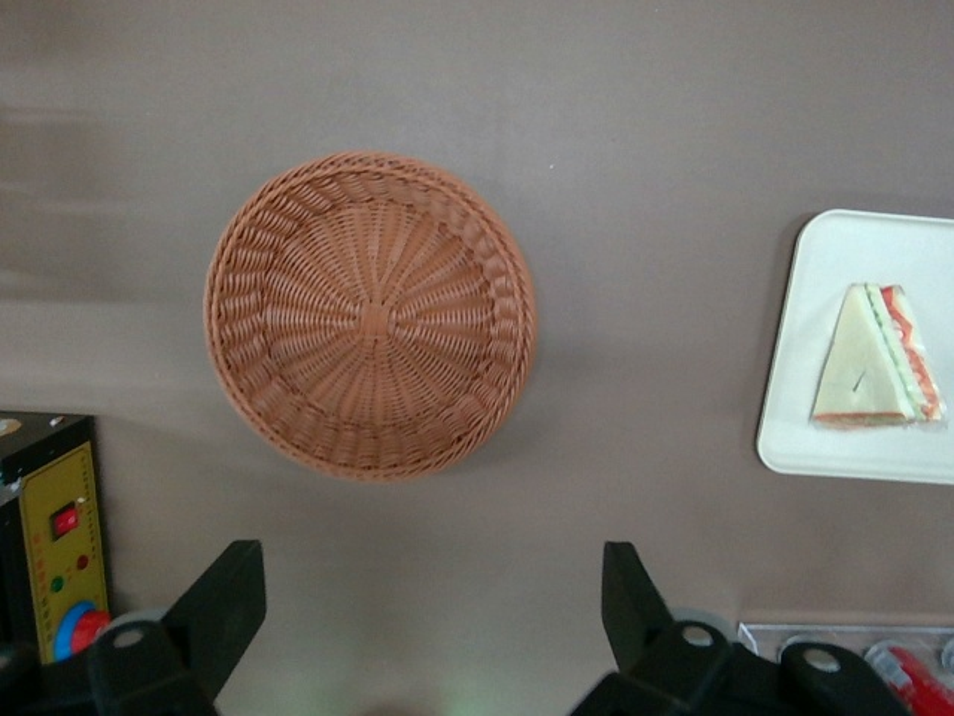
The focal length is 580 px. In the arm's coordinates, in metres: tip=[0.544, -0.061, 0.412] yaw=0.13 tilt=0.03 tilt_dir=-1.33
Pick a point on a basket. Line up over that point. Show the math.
Basket: pixel (373, 313)
Spot straight below the gripper: (464, 337)
Offset right in the picture ≈ -0.085 m
Offset up in the picture ≈ 0.024 m
Picture right, in the arm's axes = (cos(yaw), sin(yaw)) = (cos(0.13), sin(0.13)) = (0.992, 0.130)
Picture up, in the arm's axes = (-sin(yaw), cos(yaw)) = (-0.130, 0.992)
Move = offset right * picture right + offset up * picture up = -0.085 * (0.992, 0.130) + 0.024 * (-0.130, 0.992) = (-0.087, 0.013) m
New position = tip + move = (0.544, -0.061) + (-0.087, 0.013) = (0.457, -0.048) m
Length of the move = sqrt((-0.087)^2 + 0.013^2) = 0.088 m
Lined up before the move (within 0.02 m)? 0.088 >= 0.02, so no
